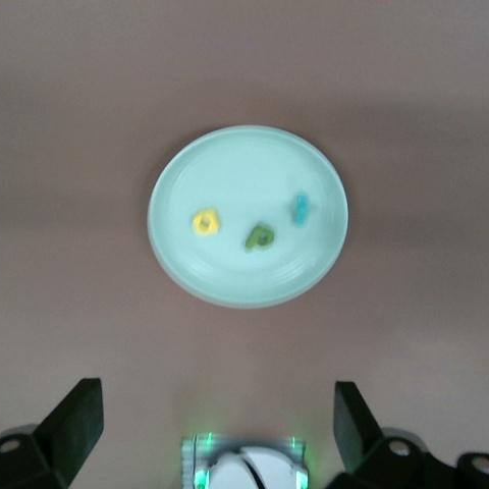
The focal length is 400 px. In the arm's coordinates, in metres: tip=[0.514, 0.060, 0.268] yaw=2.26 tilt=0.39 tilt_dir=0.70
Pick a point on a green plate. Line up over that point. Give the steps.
Green plate: at (226, 163)
Spot straight below the gripper: (233, 179)
Gap right in the picture: about -0.006 m
Gap up in the picture: about 0.016 m
Picture right, in the arm's axes = (cos(yaw), sin(yaw)) = (cos(2.26), sin(2.26)) = (-0.636, 0.772)
Picture up, in the arm's axes = (-sin(yaw), cos(yaw)) = (-0.772, -0.636)
Move = gap right * picture right + gap up * picture up = -0.006 * (-0.636, 0.772) + 0.016 * (-0.772, -0.636) = (-0.009, -0.015) m
New position = tip + move = (0.514, 0.060) + (-0.009, -0.015) = (0.505, 0.045) m
Distance to move = sqrt((-0.009)^2 + (-0.015)^2) = 0.017 m
Already lined up (within 0.02 m)? 0.017 < 0.02, so yes
